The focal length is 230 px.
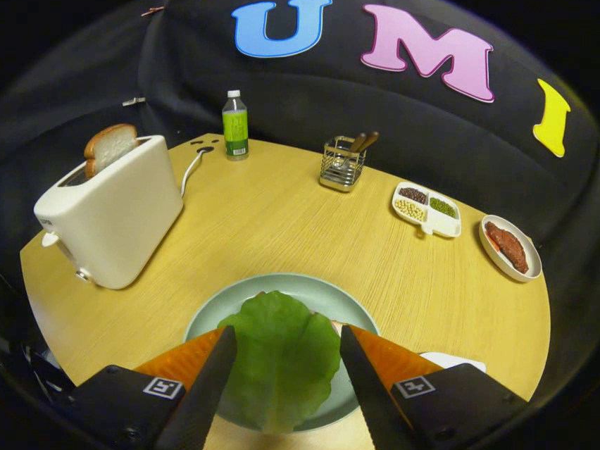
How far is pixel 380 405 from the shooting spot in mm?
60

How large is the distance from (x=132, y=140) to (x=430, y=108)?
62.1 centimetres

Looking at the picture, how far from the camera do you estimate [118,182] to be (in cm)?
20.0

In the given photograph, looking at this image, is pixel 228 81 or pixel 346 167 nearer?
pixel 346 167

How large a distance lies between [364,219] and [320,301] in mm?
214

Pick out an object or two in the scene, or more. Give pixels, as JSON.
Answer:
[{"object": "leafy greens", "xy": [281, 359]}]

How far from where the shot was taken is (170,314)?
0.758 ft

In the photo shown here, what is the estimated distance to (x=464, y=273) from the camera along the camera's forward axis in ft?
1.03

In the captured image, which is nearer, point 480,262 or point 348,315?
point 348,315

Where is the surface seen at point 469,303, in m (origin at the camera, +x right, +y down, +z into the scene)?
(0.265, 0.132, 0.267)

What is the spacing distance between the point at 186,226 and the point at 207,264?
10.5 cm

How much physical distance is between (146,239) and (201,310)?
15.8 cm

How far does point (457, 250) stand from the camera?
357 millimetres

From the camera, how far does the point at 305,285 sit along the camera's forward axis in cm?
26.1

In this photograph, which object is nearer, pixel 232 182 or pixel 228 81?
pixel 232 182

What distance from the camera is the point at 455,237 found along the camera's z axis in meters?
0.39

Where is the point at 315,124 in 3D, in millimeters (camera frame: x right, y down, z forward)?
(45, -333, 606)

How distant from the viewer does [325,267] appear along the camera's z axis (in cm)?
31.7
